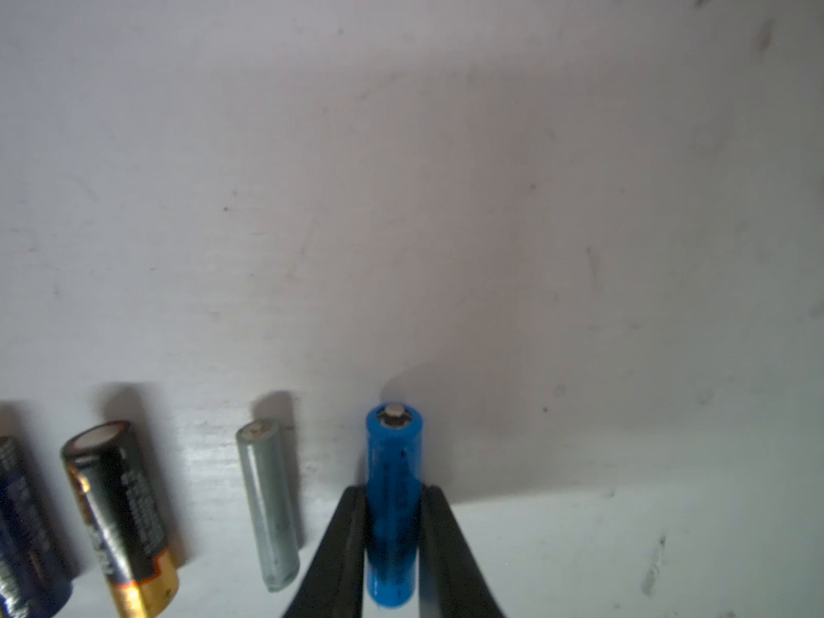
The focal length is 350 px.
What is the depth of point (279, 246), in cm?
7.9
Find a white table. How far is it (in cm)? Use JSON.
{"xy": [481, 214], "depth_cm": 7.9}
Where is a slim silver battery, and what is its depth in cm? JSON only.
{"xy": [268, 502], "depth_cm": 8.7}
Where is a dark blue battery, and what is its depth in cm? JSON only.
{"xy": [2, 524], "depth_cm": 8.5}
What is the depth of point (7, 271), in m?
0.079
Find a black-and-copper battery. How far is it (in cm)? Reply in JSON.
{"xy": [122, 509], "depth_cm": 8.3}
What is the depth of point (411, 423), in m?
0.081
